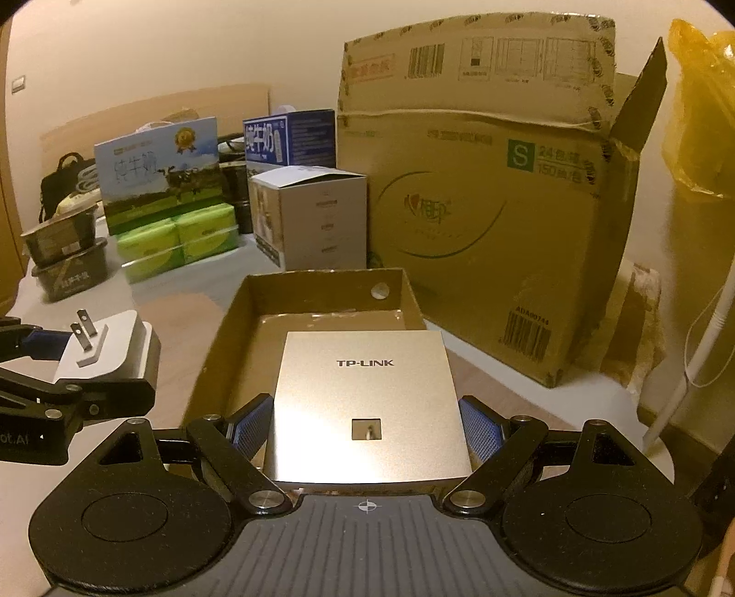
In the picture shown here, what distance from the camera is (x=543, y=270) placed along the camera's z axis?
0.992 feet

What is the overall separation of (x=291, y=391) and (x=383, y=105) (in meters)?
0.392

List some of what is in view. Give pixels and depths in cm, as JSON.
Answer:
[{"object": "flat gold TP-LINK panel", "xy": [368, 391], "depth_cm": 13.6}, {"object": "plug adapter", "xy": [115, 349], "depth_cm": 13.7}]

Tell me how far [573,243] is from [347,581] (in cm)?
31.5

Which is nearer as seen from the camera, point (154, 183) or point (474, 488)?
point (474, 488)

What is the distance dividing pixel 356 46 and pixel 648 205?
2.399ft

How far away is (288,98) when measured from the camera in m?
1.525

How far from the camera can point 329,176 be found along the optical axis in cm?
41.9

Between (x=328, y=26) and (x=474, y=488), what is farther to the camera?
(x=328, y=26)

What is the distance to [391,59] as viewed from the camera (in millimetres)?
346

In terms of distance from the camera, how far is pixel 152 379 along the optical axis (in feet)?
0.463

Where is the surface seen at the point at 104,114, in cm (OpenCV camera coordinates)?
(-125.6, -97.7, 107.2)

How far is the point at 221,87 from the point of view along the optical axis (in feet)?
4.667

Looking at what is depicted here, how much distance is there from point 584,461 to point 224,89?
6.661ft

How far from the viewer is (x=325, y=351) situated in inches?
6.00

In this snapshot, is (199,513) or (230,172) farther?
(230,172)

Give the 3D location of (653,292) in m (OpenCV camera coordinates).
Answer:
(0.566, -0.049, 0.501)

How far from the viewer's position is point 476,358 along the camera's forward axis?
15.46 inches
